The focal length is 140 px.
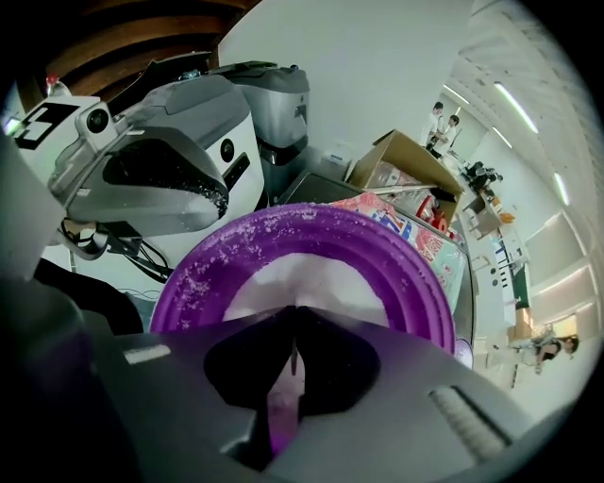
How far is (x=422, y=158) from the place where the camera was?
52.0cm

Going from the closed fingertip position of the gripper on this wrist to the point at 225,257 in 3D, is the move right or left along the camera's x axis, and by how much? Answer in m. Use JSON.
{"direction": "left", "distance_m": 0.039}

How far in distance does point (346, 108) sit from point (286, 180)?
65.8cm

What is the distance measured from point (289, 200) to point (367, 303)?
9.78 inches

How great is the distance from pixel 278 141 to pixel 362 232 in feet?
2.607

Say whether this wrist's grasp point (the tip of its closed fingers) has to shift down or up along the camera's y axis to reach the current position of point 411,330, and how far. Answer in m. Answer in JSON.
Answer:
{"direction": "down", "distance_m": 0.021}

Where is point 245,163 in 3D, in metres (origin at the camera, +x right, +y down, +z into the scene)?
(-0.149, -0.205, 0.360)

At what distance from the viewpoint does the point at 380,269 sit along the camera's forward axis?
0.103 meters

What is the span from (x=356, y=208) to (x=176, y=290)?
27.4cm

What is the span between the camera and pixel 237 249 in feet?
0.284

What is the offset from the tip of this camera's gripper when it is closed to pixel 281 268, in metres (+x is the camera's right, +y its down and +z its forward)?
(-0.009, -0.025, 0.018)

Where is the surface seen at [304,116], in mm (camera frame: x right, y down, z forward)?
(31, -747, 729)

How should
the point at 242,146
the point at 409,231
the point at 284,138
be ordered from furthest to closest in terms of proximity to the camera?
1. the point at 284,138
2. the point at 242,146
3. the point at 409,231

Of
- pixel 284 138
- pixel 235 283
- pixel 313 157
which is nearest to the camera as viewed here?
pixel 235 283

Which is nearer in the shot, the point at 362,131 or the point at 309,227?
the point at 309,227

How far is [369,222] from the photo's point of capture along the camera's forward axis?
8.5cm

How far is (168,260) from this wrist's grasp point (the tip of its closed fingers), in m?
0.348

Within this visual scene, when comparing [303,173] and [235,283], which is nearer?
[235,283]

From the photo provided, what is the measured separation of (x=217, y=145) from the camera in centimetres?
23.7

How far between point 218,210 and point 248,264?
0.167 feet

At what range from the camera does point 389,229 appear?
83mm

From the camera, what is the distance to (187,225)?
0.214 ft

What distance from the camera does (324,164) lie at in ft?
2.590

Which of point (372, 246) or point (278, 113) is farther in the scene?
point (278, 113)

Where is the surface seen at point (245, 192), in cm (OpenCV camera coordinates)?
(-16.2, -13.4, 40.9)

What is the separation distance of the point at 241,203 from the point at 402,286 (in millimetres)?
414

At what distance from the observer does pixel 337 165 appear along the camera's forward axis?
0.761 meters
